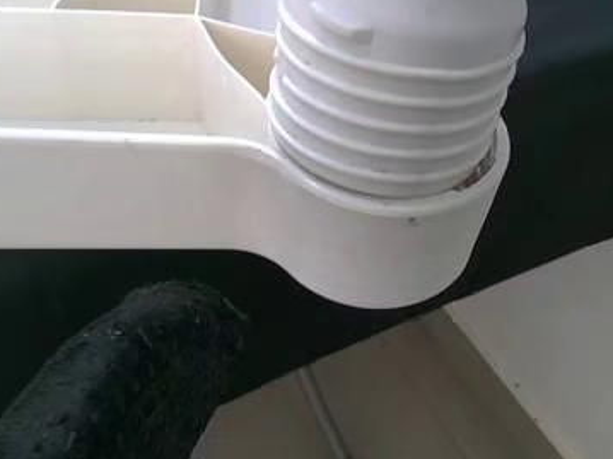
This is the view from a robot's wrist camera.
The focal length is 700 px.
Input: Compute the norm of the vector from the spot at pixel (166, 304) to the spot at pixel (207, 342). (Unit: m) Answer in JSON.
Output: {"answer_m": 0.007}
Input: Determine whether the spot at pixel (286, 162) is positioned farther from the camera than the spot at pixel (166, 304). Answer in JSON.
Output: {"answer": true}
Input: depth from camera for the spot at pixel (431, 391)
(Unit: m) Answer in JSON.
Output: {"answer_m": 0.880}
Input: Give the depth of the spot at pixel (514, 372) relative to the camera. (Unit: m) Answer in JSON.
Output: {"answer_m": 0.871}
